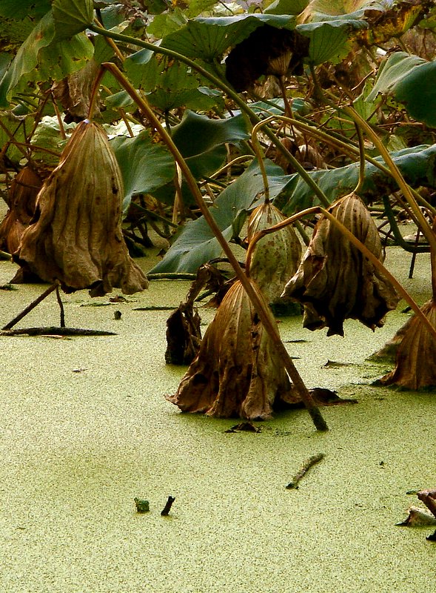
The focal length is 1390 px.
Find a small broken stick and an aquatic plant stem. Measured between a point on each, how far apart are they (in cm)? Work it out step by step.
Small broken stick: at (304, 470), depth ≈ 163.9 cm
Aquatic plant stem: at (229, 255), depth ≈ 176.6 cm
Offset in the image plane ≈ 27.2 cm
Depth offset = 176.6 − 163.9 = 12.7 cm
Distance = √(offset in the image plane² + depth offset²) = √(27.2² + 12.7²) = 30.0 cm
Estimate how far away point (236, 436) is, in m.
1.77
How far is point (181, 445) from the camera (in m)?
1.74
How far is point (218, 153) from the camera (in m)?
2.59
